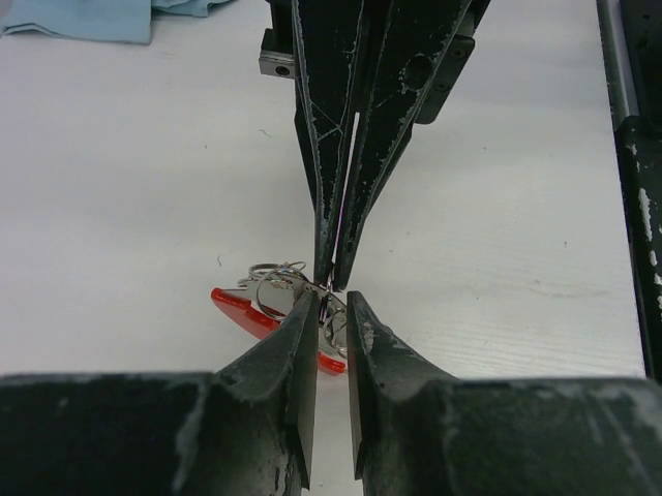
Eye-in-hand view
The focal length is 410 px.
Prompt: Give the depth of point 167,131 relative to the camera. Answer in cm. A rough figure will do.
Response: 40 cm

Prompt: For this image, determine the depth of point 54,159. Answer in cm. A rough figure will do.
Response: 40 cm

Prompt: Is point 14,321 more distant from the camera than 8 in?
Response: Yes

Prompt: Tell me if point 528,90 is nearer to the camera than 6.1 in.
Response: No

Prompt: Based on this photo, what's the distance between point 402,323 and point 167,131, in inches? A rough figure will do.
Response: 12 in

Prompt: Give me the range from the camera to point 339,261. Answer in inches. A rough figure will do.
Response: 6 in

